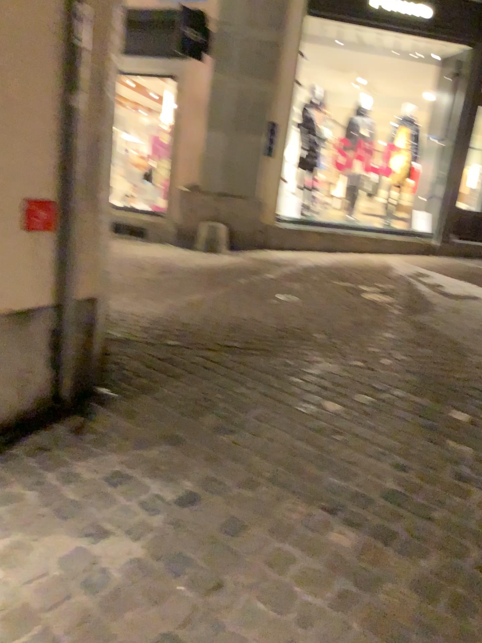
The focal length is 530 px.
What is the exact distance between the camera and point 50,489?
180 centimetres

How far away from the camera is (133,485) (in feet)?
6.10

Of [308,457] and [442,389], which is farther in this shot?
[442,389]

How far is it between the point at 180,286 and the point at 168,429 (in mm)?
2534

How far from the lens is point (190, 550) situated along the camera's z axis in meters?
1.61

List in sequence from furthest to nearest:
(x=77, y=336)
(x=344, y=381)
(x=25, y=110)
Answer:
(x=344, y=381) > (x=77, y=336) > (x=25, y=110)

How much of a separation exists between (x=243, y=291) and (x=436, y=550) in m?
3.11

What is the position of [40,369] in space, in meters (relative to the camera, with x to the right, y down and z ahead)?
(-0.86, 0.24, 2.30)

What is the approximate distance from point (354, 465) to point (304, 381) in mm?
715

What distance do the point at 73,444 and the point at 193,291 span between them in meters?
2.50

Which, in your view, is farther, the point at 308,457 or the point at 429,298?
the point at 429,298

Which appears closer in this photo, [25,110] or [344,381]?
[25,110]

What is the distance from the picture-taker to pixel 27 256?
2119 mm

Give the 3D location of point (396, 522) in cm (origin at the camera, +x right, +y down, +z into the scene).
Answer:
(52, 69, 176)

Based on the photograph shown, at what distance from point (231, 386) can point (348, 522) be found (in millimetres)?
997

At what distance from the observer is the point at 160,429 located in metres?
2.20

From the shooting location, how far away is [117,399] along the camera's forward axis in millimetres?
2404

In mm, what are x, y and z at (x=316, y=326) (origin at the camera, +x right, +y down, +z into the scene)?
(525, 83, 3672)

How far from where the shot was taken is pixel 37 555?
1.54m

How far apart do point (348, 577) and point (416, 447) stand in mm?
808

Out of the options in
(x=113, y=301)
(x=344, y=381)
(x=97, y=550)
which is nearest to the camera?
(x=97, y=550)

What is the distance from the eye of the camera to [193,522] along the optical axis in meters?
1.71

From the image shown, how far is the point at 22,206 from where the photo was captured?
2043 mm
